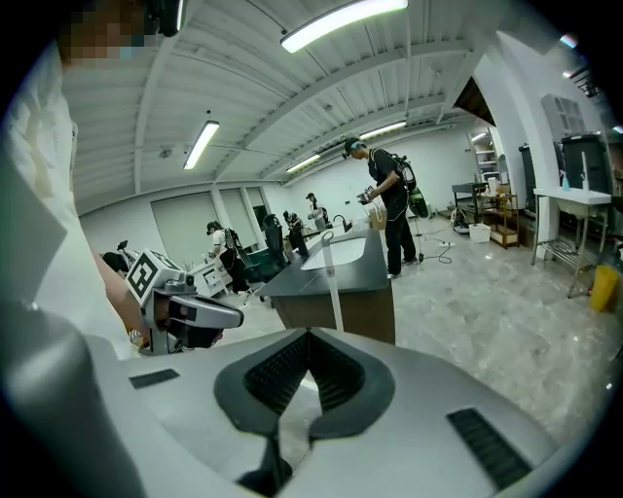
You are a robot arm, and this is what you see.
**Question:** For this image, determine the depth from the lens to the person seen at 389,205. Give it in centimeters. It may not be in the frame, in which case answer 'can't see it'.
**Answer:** 142.9 cm

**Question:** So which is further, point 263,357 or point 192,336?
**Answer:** Point 192,336

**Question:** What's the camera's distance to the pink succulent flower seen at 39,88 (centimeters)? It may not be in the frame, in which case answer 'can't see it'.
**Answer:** can't see it

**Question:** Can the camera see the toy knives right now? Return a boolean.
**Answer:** False

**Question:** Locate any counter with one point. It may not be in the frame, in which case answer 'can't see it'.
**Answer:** 362,268

